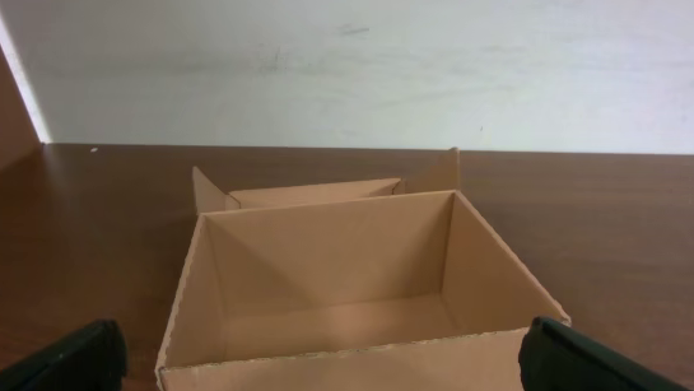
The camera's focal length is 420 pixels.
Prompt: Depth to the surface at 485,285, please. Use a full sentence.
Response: Seen from the camera, the surface at 485,285 lies at a depth of 27.8 cm.

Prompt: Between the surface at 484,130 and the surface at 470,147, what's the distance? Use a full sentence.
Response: From the surface at 484,130 to the surface at 470,147 it is 3.1 cm.

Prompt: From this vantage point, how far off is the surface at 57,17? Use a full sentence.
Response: The surface at 57,17 lies at roughly 59.6 cm from the camera.

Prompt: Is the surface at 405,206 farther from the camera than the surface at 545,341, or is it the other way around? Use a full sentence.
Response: Comparing the surface at 405,206 with the surface at 545,341, the object at greater depth is the surface at 405,206.

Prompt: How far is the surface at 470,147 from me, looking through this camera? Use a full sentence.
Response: The surface at 470,147 appears at a camera distance of 62.8 cm.

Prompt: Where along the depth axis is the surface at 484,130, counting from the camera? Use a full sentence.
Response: The distance from the camera to the surface at 484,130 is 61.5 cm.

